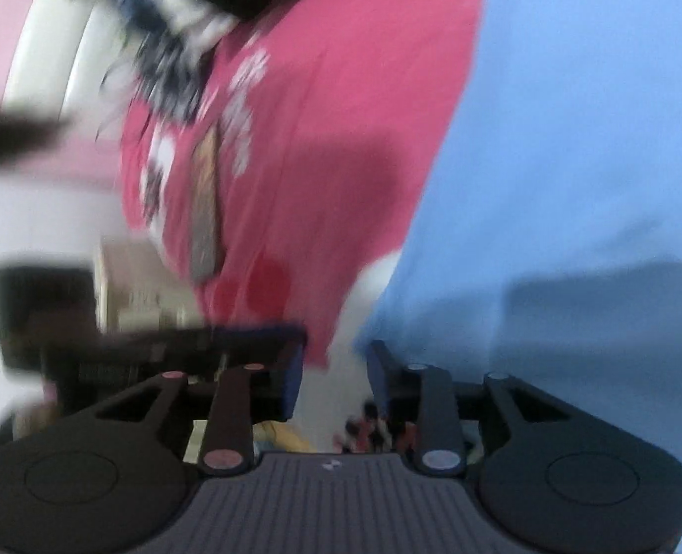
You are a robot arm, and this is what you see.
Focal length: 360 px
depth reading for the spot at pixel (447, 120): 16.3cm
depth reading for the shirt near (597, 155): 10.9cm
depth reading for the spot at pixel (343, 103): 22.1cm
